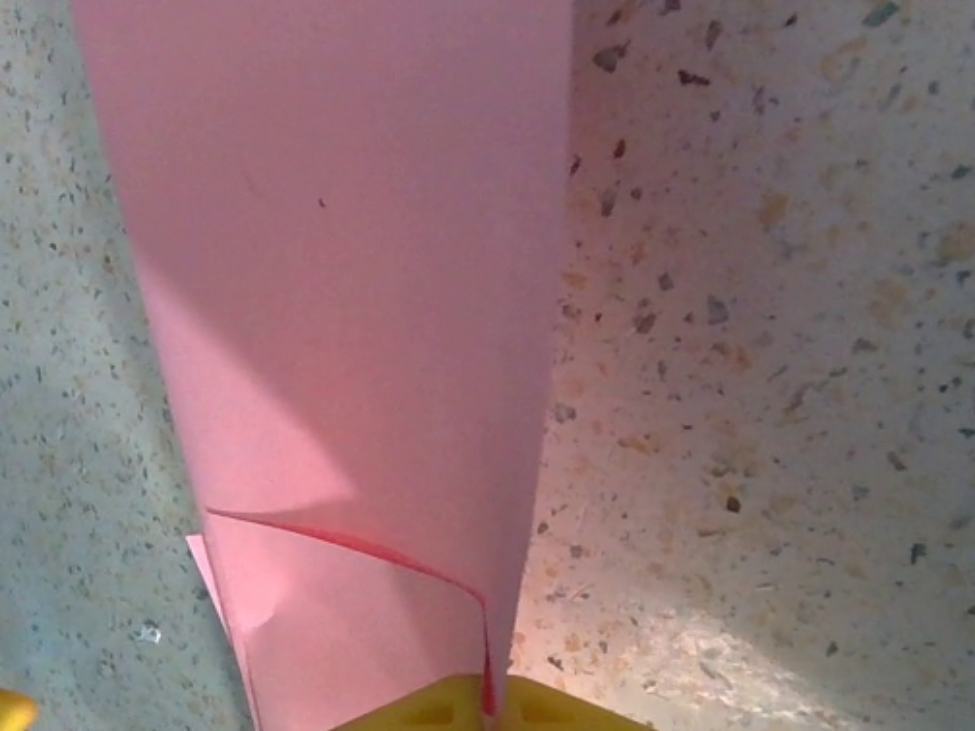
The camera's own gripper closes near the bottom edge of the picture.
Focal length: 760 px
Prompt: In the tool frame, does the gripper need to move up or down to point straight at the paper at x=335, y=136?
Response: Up.

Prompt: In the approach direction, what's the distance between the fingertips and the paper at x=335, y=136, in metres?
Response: Around 0.058 m.

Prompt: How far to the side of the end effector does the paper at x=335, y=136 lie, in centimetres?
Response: Left: 2.4 cm.

